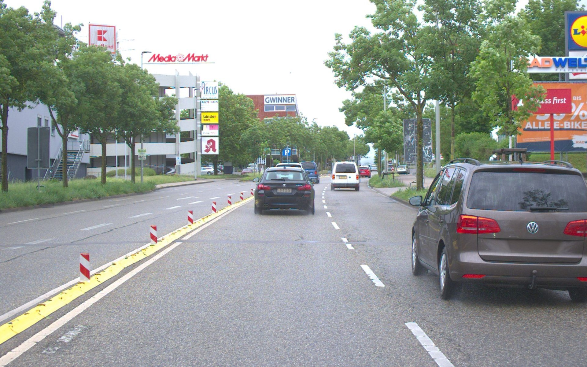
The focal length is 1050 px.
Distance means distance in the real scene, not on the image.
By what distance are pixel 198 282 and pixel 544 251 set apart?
460 centimetres

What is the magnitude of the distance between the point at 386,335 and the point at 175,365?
2.32 m

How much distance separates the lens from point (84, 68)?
2164 inches

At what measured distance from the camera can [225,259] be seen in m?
16.8

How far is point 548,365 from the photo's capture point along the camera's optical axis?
8.06 metres

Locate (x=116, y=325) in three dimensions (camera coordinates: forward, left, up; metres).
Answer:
(9.94, 1.66, -1.37)

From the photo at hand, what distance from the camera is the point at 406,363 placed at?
807cm

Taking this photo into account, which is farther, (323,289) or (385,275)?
(385,275)

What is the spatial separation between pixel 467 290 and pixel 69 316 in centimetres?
416

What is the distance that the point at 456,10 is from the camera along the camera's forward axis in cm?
3493

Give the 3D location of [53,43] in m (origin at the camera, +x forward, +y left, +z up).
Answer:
(47.93, 10.91, 6.20)

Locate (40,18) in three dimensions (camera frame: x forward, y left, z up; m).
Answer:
(46.52, 11.14, 7.11)

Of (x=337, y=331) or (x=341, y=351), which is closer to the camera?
(x=341, y=351)

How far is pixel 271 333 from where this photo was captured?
9.25 m

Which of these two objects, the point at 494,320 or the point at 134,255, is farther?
the point at 134,255

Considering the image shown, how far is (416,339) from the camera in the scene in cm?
914

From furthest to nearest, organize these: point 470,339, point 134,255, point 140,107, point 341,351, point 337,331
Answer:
point 140,107
point 134,255
point 337,331
point 470,339
point 341,351

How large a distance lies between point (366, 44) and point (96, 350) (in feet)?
124

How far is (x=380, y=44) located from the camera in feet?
145

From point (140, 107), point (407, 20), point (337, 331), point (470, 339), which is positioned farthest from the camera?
point (140, 107)

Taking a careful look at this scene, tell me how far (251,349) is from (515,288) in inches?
137

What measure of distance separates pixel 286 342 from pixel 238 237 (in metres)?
12.4

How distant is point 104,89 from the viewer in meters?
57.2
